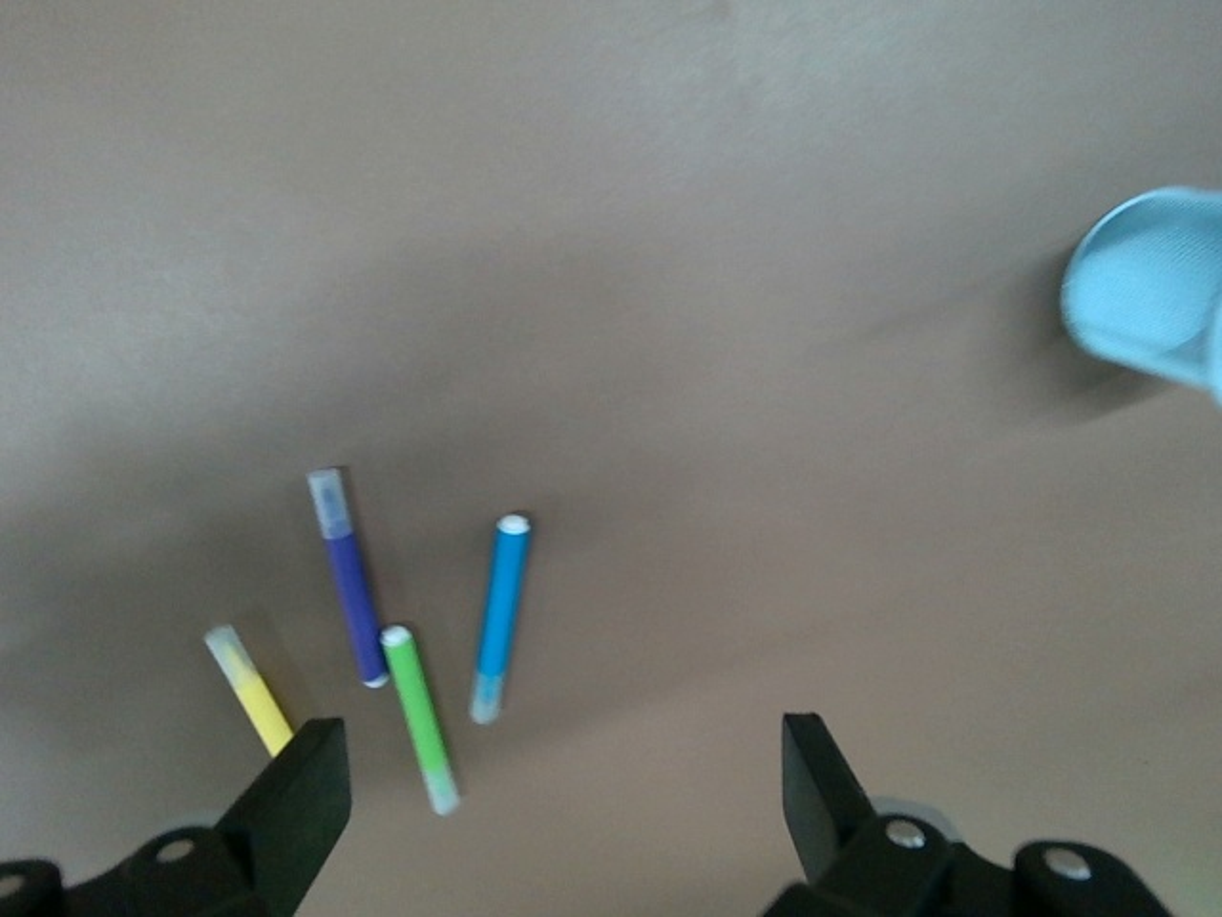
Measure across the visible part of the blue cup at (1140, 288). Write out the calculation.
Real span ≈ 8.2 cm
Opposite edges: (1140, 195), (1140, 371)
Span in the image = 371 − 195 = 176 px
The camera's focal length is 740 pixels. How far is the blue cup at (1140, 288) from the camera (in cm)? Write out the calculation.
Depth = focal length × real span / span in the image = 740 × 8.2 / 176 = 34.5 cm
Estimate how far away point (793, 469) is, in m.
0.394
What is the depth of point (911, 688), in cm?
44.5
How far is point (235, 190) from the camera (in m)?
0.343
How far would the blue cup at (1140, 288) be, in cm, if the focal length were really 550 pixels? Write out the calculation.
Depth = focal length × real span / span in the image = 550 × 8.2 / 176 = 25.6 cm
